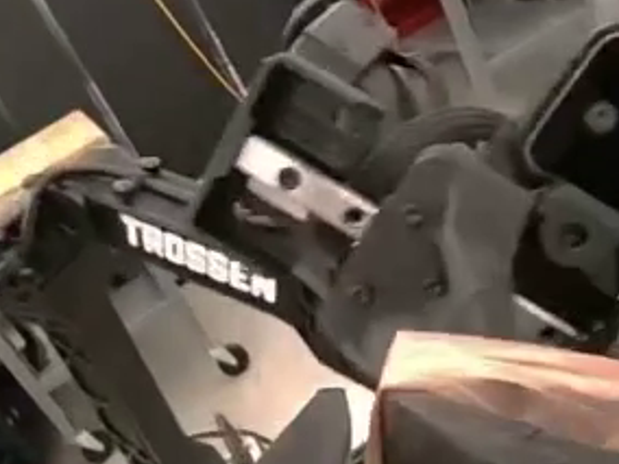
**Please tell me the depth of pixel column 498, row 131 as seen from the camera. [centimetres] No need to be exact. Digits only.**
21

**Please tell me the depth of pixel column 243, row 29 as seen from the camera. [centimetres] No need to be exact. Digits only.**
454

**Please tell me the depth of pixel column 42, row 452 as seen from the camera. [centimetres] No need to be exact. Digits only.**
254

**Please tell me the depth of pixel column 495, row 77 as seen from the camera. [centimetres] No need to be exact. Digits only.**
354

